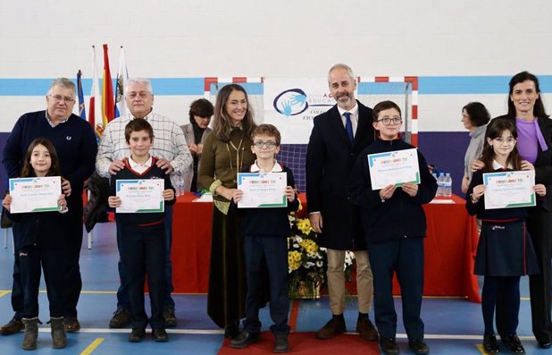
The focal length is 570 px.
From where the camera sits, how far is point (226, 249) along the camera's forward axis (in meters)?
3.99

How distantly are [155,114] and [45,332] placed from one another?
1.85m

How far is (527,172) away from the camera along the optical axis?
3641 millimetres

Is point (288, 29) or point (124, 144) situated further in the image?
point (288, 29)

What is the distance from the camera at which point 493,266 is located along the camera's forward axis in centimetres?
369

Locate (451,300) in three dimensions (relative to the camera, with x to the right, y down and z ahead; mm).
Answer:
(1607, 1120, 5168)

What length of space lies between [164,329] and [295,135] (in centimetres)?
507

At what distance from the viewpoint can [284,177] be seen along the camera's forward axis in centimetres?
380

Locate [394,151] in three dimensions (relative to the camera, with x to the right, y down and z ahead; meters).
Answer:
(0.75, -0.16, 3.61)

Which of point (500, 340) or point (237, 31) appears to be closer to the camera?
point (500, 340)

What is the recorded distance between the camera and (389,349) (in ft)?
12.4

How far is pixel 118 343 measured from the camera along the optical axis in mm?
4070

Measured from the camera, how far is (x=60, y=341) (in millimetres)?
3989

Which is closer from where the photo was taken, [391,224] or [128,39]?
[391,224]

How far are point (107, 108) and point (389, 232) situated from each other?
6480 mm

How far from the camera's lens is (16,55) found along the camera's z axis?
1166 centimetres

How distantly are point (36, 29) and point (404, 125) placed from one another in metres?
7.55

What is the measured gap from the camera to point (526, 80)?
12.2 feet

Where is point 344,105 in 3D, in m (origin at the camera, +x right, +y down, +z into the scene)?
(0.49, -0.51, 4.04)

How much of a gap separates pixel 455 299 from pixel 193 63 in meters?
7.71

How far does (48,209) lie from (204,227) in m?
1.66
